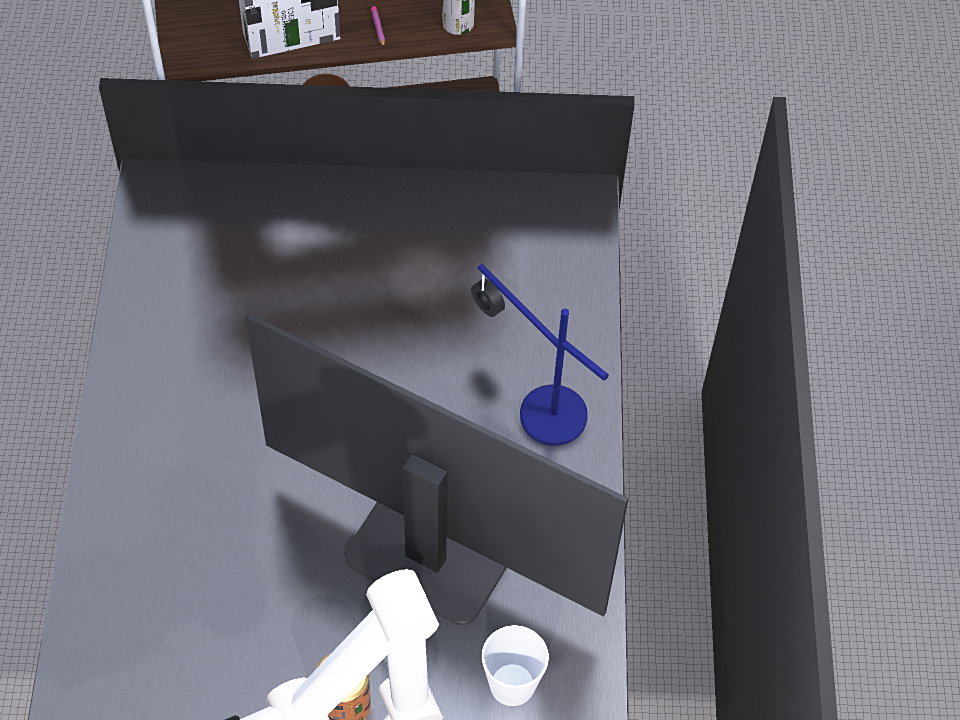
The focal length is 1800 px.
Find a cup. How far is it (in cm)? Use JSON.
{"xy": [514, 663], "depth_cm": 255.5}
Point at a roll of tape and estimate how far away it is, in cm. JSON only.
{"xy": [488, 298], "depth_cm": 271.3}
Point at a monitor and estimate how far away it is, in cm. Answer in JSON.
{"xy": [436, 482], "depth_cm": 239.8}
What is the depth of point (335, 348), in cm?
283.8
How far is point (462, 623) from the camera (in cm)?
258.6
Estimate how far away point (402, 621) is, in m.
2.079
